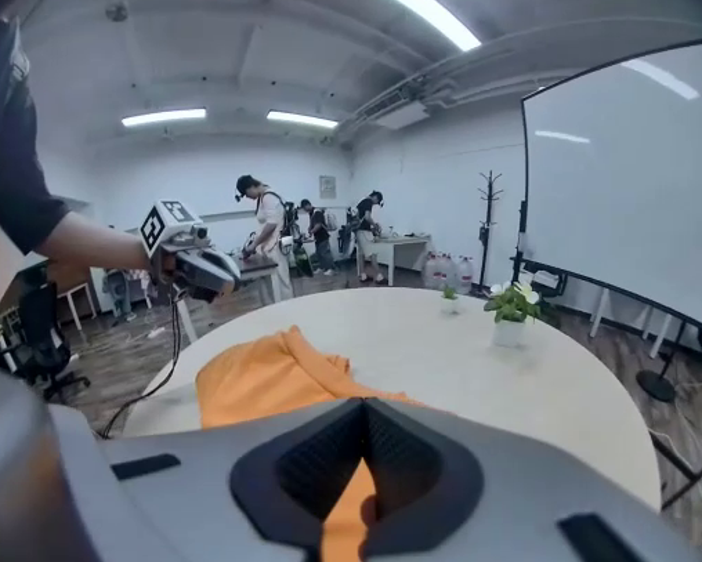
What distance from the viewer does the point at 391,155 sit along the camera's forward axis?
400.7 centimetres

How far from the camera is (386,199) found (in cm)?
436.5

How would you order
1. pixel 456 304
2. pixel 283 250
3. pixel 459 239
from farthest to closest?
1. pixel 459 239
2. pixel 283 250
3. pixel 456 304

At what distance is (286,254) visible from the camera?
6.754 feet

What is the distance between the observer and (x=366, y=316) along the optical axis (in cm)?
59.8

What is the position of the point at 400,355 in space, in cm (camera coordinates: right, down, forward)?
(10.1, 15.4, 40.4)

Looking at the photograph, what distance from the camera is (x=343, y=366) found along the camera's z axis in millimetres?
338

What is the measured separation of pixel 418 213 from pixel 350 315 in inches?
141.64

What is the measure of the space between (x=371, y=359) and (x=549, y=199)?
1.09 metres

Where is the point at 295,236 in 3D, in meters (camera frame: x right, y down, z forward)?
(-0.584, -0.464, 2.138)

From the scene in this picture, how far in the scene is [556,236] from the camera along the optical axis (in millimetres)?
700

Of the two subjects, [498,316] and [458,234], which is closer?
[498,316]

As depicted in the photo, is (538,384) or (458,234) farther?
(458,234)

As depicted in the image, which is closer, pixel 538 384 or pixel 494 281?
pixel 538 384

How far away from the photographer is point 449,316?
0.56 metres

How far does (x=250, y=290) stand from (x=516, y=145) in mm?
4602

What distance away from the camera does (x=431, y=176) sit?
129.77 inches

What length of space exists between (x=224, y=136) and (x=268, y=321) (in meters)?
5.00

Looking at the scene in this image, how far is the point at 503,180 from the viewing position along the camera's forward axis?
89.79 inches

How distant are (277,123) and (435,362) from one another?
16.864ft

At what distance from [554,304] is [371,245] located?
280.7 cm

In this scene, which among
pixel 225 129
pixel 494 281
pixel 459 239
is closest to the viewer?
pixel 494 281

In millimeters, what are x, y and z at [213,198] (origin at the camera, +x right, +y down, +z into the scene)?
(-2846, -1744, 3815)
